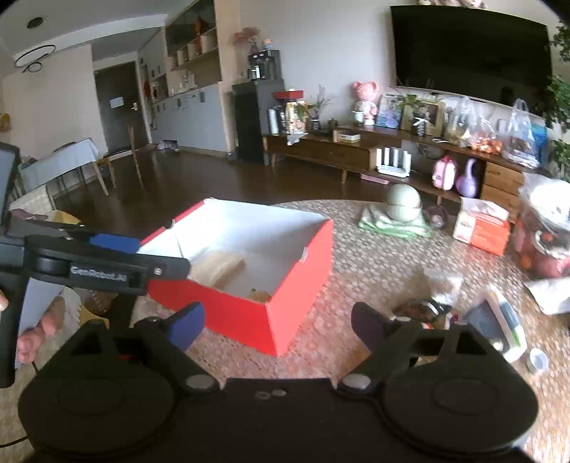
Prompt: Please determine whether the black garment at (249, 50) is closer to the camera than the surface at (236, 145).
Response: No black garment in view.

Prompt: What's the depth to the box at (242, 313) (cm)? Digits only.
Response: 29.9

